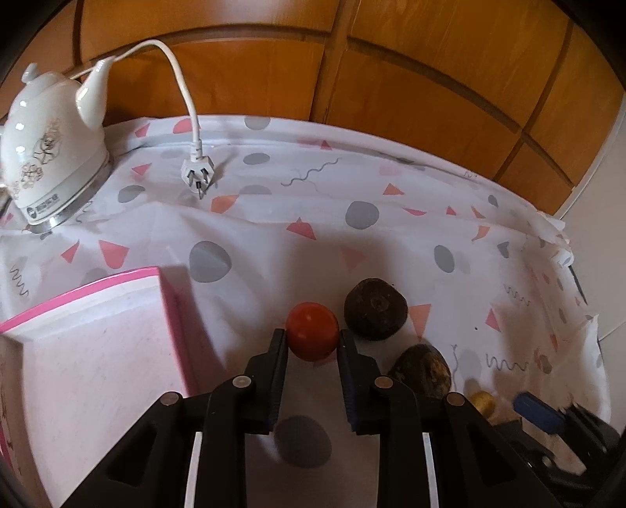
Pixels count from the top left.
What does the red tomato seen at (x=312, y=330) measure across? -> about 2.5 centimeters
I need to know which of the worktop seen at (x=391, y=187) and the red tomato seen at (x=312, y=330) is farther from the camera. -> the worktop
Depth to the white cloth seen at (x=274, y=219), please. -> about 19.0 centimeters
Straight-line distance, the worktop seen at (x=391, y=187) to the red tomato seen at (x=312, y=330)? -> about 22.0 centimeters
